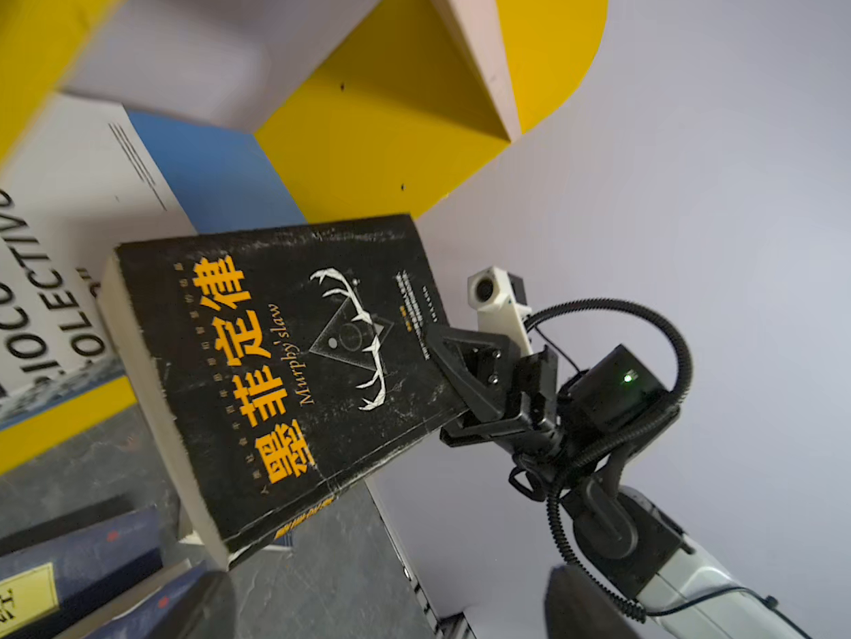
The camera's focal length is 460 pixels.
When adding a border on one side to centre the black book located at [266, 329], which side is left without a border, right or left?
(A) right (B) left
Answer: (A) right
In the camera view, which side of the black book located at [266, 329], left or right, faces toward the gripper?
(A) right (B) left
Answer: (A) right
